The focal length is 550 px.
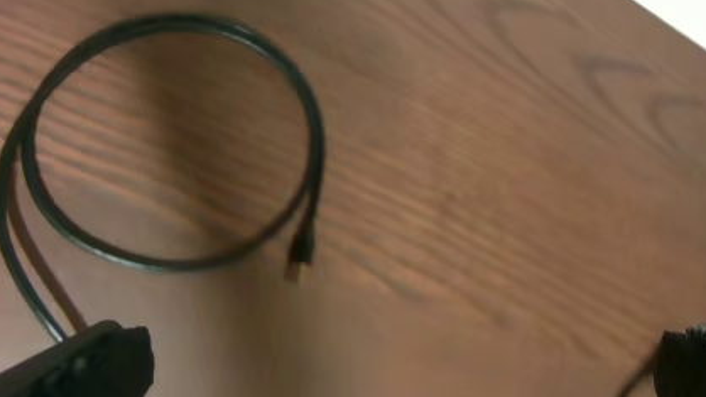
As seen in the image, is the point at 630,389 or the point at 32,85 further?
the point at 630,389

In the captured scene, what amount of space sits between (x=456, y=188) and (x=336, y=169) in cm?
10.0

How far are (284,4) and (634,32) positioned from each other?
14.44 inches

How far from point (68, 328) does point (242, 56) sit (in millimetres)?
194

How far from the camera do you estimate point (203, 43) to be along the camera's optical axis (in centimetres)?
36.9

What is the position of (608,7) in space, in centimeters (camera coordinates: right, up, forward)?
(25.9, 19.3, 51.9)

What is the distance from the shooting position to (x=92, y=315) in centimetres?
33.0

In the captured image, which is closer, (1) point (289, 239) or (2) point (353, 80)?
(1) point (289, 239)

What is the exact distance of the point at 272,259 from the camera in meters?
0.37

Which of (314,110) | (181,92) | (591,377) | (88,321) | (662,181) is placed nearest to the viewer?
(88,321)

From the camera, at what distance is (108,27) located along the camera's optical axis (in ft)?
1.14

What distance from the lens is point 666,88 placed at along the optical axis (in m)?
0.54

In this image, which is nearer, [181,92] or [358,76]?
[181,92]

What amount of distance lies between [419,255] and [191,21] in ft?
0.75

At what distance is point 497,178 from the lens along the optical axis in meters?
0.44

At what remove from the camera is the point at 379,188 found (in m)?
0.40

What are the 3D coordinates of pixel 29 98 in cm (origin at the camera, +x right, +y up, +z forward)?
(-18.4, 5.8, 33.0)

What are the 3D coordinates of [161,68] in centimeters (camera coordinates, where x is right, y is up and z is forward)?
(-12.1, 8.3, 35.7)

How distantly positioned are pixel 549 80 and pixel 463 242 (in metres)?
0.18

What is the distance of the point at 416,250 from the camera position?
0.41 metres

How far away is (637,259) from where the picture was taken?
0.49 m

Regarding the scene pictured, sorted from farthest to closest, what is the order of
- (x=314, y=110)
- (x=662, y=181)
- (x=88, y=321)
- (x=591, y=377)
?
(x=662, y=181) → (x=591, y=377) → (x=314, y=110) → (x=88, y=321)
